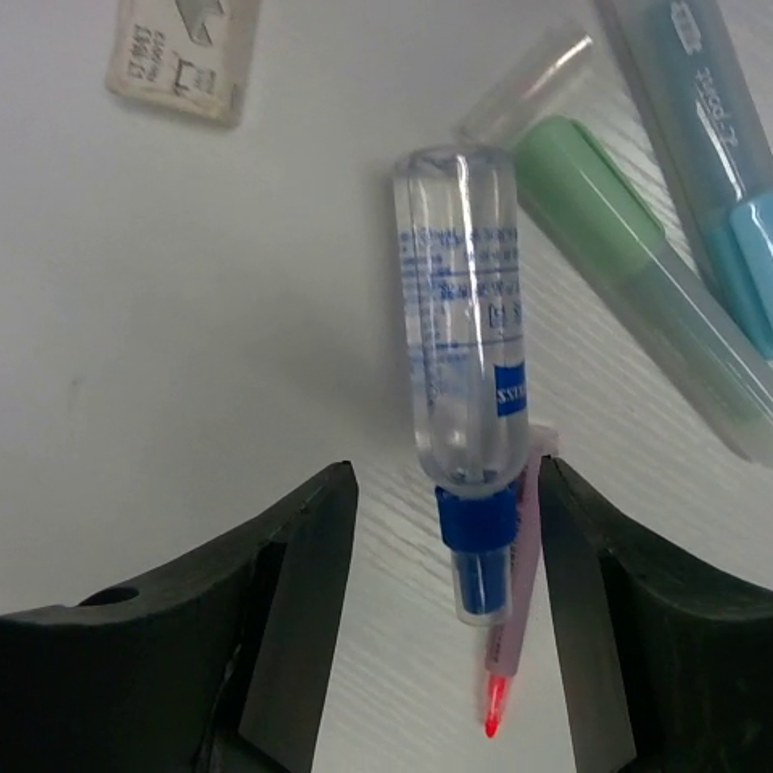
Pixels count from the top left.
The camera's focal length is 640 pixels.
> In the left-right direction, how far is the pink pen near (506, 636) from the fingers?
Right by 0.017m.
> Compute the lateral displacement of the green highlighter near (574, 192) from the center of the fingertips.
Right by 0.033m.
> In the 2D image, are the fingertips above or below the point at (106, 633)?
Above.
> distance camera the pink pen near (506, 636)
0.202m.
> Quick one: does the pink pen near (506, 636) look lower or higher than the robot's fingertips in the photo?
Lower.
